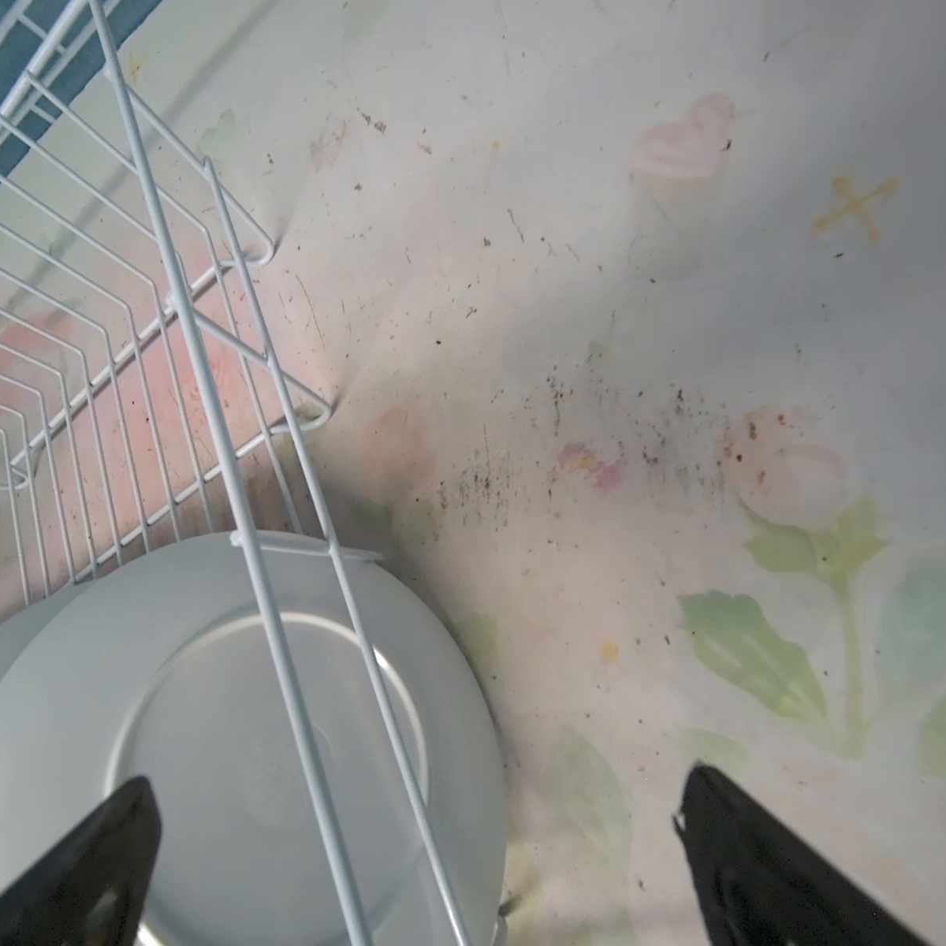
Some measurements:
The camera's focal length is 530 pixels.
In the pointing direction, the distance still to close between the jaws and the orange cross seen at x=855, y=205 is 15.0 cm.
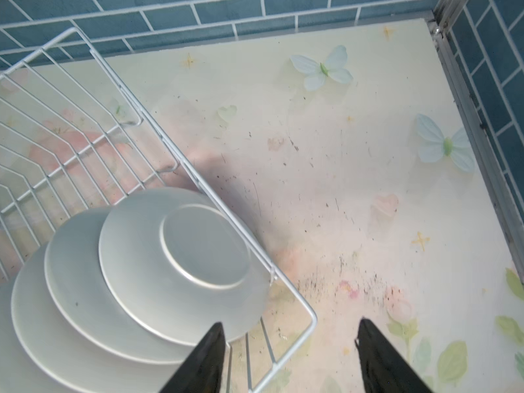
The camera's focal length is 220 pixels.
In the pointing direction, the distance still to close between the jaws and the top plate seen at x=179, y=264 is 9.4 cm.
